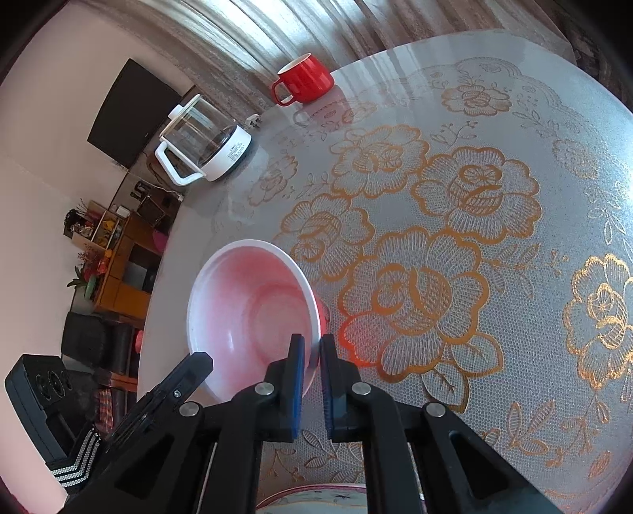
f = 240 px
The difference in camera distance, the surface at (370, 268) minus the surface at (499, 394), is 8.8 centimeters.
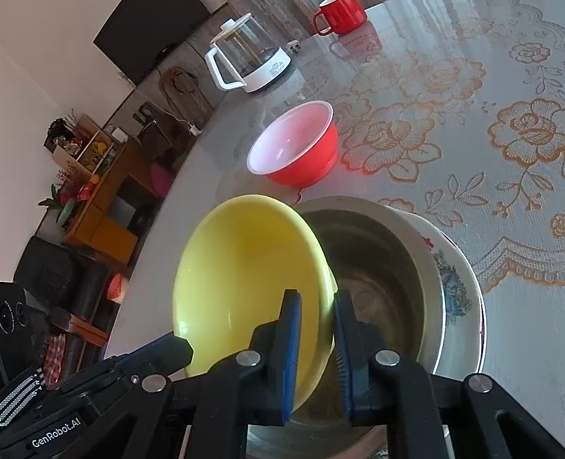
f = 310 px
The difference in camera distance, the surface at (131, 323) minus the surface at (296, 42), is -23.3 centimeters.
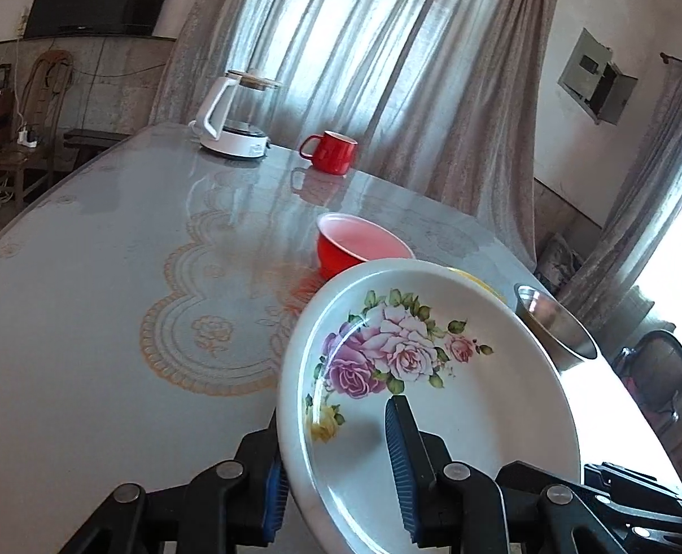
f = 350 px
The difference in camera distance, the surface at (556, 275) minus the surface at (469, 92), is 72.4 centimeters.
